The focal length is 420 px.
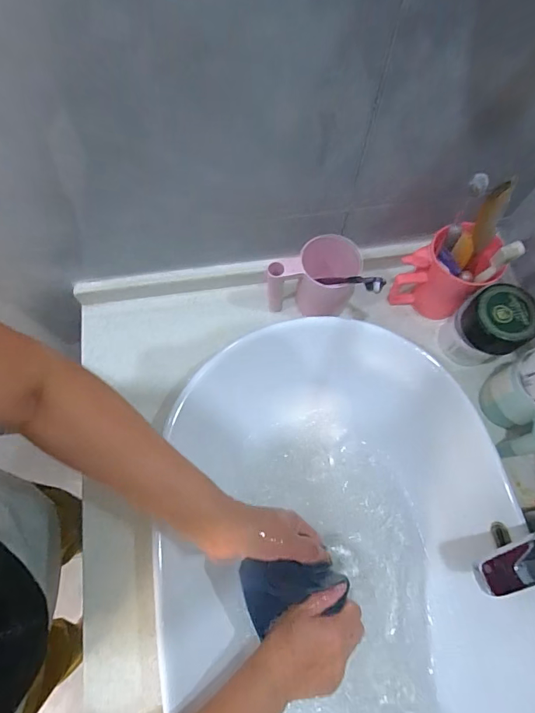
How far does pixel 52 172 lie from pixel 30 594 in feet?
1.381

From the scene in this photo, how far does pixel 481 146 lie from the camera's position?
45.0 centimetres

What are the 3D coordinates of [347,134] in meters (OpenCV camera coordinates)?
(0.078, -0.215, 0.410)

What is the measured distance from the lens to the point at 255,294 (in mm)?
604

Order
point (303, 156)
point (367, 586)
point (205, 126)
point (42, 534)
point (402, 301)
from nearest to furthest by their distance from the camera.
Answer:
point (205, 126), point (303, 156), point (367, 586), point (402, 301), point (42, 534)

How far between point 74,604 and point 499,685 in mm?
996

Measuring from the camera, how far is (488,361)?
563 mm

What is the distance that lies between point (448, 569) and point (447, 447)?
0.475ft

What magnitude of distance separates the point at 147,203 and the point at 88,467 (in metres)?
0.273

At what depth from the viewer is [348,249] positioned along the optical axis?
1.708 ft

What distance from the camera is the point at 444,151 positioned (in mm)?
457

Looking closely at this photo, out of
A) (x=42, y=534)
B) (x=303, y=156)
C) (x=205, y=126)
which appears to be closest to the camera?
(x=205, y=126)

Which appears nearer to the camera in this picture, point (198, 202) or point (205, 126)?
point (205, 126)

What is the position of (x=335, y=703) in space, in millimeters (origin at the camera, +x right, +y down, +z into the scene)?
(77, 394, 474)

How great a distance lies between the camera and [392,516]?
54.3 centimetres

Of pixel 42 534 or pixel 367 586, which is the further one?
pixel 42 534

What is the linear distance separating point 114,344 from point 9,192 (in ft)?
0.710

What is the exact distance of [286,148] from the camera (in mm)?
410

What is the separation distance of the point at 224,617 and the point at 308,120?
528 mm

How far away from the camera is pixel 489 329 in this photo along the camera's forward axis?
481mm

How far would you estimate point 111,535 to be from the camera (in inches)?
19.62

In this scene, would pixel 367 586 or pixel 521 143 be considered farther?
pixel 367 586

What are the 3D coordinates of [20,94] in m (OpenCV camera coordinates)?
(-0.190, -0.203, 0.330)
